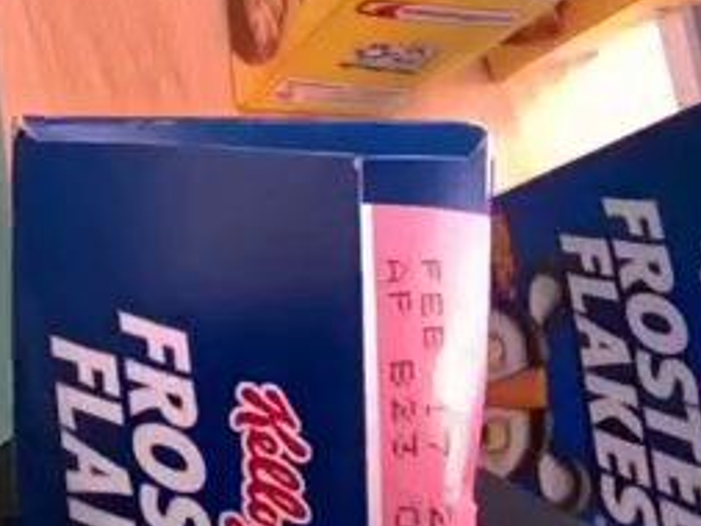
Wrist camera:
Comparing the spot at pixel (691, 253) with the spot at pixel (203, 308), the object at greater depth is the spot at pixel (691, 253).
Comparing the spot at pixel (151, 319) with the spot at pixel (383, 70), the object at greater depth is the spot at pixel (383, 70).
Comparing the spot at pixel (178, 106) with the spot at pixel (253, 217), the object at greater depth is the spot at pixel (178, 106).
